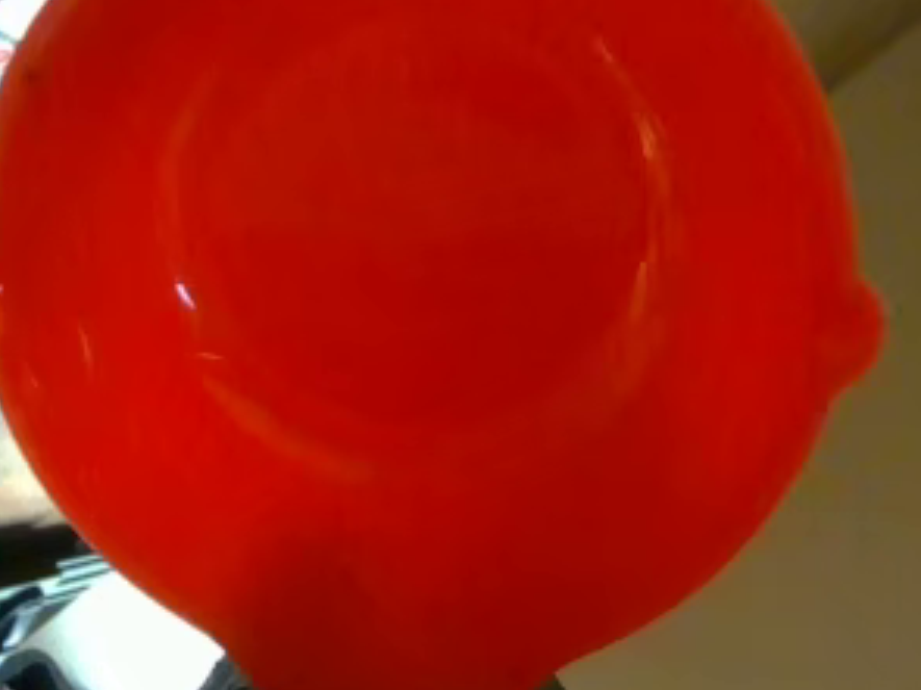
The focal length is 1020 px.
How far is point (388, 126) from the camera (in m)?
0.08
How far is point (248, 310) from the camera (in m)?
0.08
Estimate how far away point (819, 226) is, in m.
0.07
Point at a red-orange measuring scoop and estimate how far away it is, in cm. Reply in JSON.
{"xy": [413, 307], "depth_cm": 8.2}
